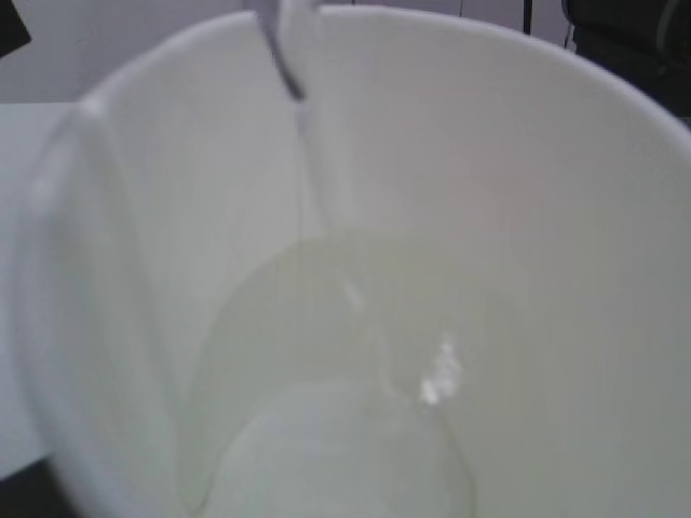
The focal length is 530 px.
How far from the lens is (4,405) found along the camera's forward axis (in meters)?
0.278

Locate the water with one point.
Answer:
(437,372)
